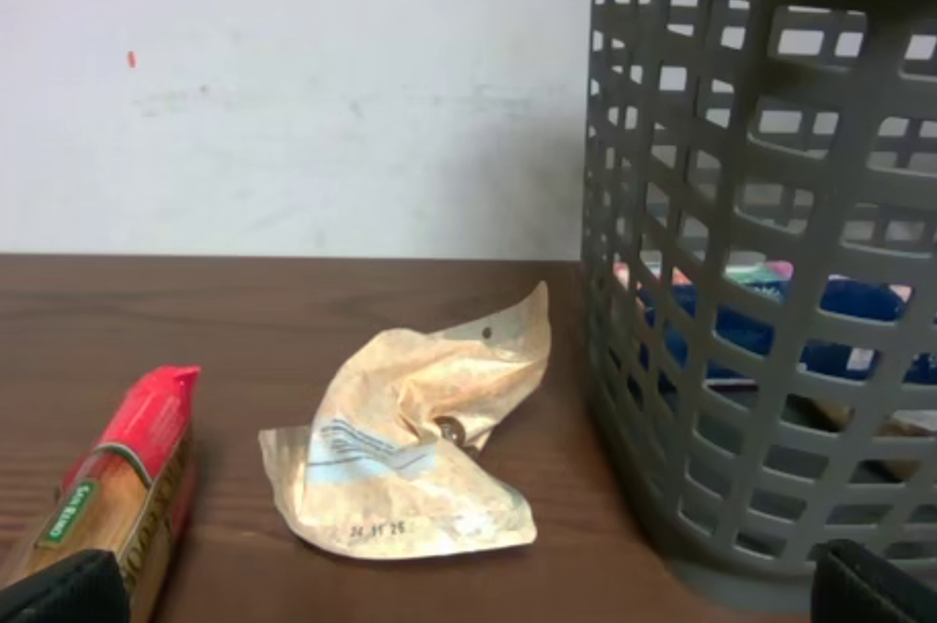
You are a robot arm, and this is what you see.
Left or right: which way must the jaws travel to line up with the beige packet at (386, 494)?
That's left.

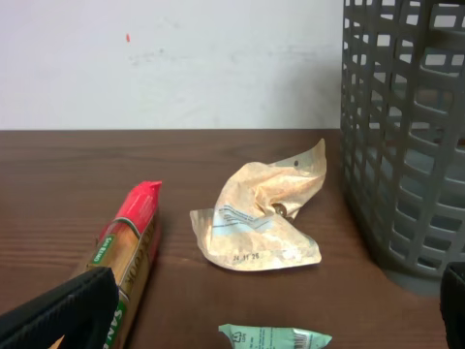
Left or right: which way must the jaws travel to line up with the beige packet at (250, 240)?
That's left.

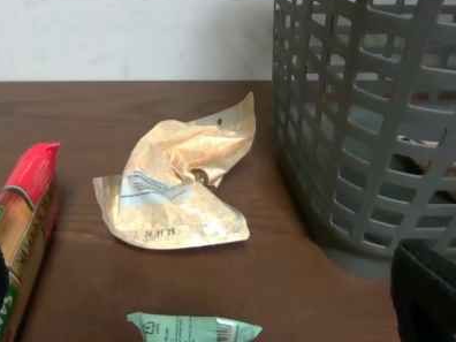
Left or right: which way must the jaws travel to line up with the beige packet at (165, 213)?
That's left.

